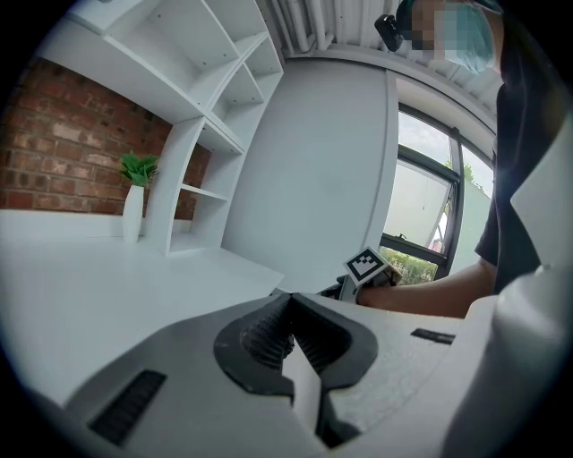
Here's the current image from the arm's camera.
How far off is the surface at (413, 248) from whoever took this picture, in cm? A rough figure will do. 94 cm
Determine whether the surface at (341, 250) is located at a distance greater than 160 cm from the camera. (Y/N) N
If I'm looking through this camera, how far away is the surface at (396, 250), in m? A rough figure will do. 0.99 m
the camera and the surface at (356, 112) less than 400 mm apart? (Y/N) N
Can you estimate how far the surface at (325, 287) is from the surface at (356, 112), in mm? 1337 mm
